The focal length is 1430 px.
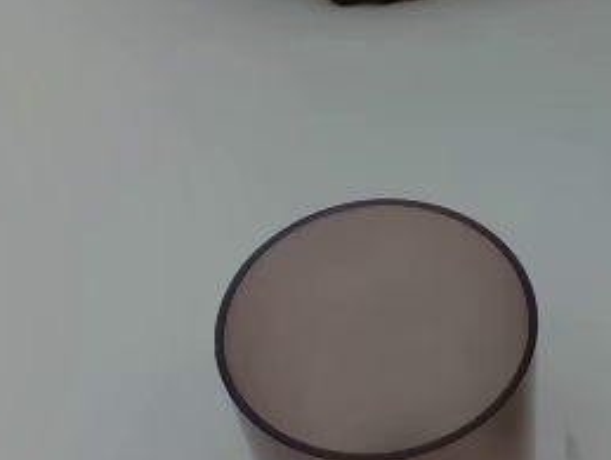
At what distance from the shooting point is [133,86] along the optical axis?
1.699 feet

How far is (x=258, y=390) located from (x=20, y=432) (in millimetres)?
122

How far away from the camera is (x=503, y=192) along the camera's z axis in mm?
466

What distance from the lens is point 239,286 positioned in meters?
0.323

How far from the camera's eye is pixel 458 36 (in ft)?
1.684

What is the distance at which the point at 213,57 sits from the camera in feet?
1.711

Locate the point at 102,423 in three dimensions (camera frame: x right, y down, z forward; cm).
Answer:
(-6.0, 5.7, 43.0)

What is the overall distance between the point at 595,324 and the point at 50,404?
0.544 feet

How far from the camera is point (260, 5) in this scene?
0.536 metres

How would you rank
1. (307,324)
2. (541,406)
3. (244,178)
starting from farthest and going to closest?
(244,178), (541,406), (307,324)

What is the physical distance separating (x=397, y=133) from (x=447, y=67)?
0.114ft

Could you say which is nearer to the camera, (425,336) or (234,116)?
(425,336)

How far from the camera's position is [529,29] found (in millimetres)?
511

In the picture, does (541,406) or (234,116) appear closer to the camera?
(541,406)

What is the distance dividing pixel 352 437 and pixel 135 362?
81 mm

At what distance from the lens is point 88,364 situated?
0.445 metres

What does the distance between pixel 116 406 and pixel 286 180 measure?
0.322 feet

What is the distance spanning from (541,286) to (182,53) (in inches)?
6.48

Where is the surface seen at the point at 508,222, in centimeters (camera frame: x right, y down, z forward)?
(6.5, -0.3, 45.8)

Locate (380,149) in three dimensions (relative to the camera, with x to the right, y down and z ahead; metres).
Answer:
(0.025, -0.027, 0.485)

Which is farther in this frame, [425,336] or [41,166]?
[41,166]

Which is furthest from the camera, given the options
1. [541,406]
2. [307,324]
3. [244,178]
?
[244,178]

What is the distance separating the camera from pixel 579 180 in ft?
1.527
